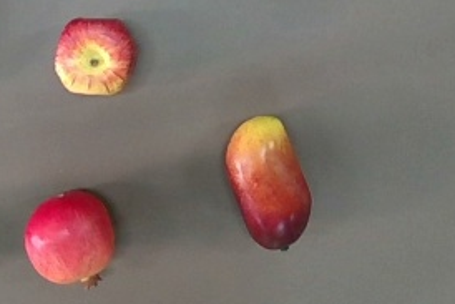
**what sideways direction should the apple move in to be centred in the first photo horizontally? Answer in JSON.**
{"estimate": "right"}

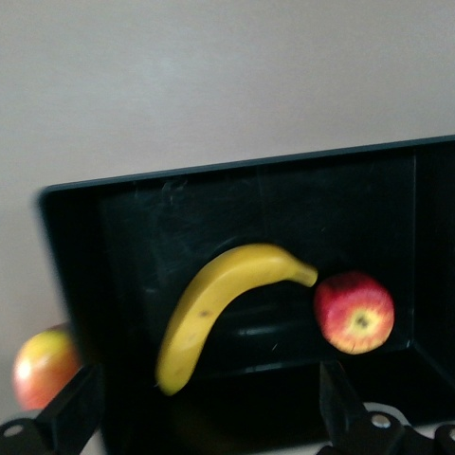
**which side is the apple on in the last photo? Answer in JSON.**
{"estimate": "right"}

